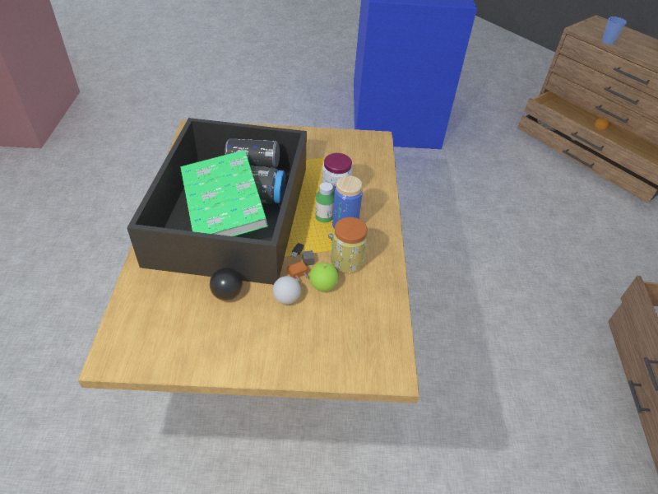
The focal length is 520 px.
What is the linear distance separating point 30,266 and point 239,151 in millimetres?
1127

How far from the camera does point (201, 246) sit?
3.417 feet

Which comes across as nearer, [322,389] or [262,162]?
[322,389]

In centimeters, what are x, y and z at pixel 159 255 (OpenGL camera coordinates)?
(-35.2, -1.8, -107.8)

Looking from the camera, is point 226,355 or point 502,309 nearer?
point 226,355

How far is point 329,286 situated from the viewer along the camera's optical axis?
1.066 m

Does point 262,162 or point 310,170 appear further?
point 310,170

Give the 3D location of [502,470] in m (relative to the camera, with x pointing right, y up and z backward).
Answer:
(0.491, -0.630, -1.467)

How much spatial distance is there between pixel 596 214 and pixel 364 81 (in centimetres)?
115.7

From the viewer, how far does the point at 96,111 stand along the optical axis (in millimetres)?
2593

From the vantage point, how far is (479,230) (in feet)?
7.012

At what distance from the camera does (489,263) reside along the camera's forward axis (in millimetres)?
2013

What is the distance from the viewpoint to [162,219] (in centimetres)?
117.9

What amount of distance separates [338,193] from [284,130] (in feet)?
0.850

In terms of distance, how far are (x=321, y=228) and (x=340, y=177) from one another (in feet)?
0.419

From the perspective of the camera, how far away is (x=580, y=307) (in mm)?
1886

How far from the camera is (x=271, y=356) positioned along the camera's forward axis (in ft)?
3.221
